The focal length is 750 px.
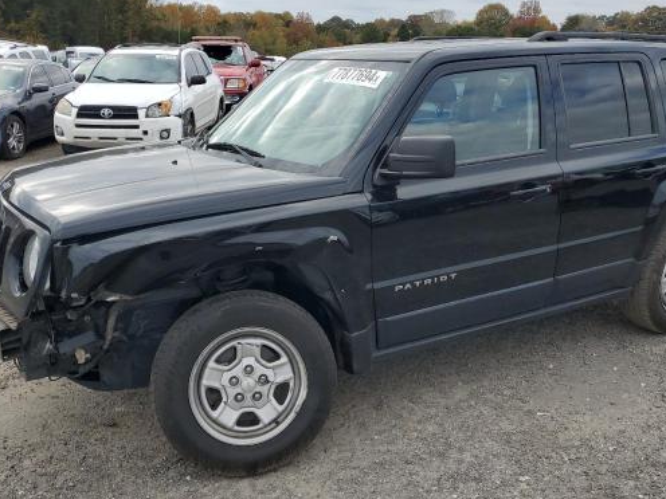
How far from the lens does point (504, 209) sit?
12.5 ft

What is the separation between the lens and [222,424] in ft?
10.8

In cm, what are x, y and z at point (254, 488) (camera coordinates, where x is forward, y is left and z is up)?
(327, 33, -103)

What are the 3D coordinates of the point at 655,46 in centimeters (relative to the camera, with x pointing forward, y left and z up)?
(461, -204, 129)

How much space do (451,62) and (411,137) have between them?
1.97 ft

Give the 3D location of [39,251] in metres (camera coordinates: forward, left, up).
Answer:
(3.06, 1.17, -0.01)

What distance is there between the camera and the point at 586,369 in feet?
14.5

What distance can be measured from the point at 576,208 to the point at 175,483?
2.50 meters

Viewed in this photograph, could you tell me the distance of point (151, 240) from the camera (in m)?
3.04

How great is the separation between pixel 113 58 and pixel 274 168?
31.9 feet

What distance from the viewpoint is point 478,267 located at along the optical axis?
382 centimetres

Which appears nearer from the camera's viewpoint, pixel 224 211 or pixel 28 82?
pixel 224 211

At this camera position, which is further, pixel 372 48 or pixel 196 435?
pixel 372 48

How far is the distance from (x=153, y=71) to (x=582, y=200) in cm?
929

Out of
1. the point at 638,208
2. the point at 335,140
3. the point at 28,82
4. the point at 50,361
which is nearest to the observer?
the point at 50,361

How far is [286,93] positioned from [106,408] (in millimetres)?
1955

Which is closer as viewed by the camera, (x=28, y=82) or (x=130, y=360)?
(x=130, y=360)

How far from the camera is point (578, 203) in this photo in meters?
4.08

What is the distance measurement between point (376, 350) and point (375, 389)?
61cm

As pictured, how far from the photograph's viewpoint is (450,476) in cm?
333

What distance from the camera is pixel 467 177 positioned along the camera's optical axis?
373 centimetres

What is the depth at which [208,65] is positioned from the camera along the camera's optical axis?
13782mm

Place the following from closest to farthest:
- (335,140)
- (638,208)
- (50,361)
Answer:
(50,361), (335,140), (638,208)
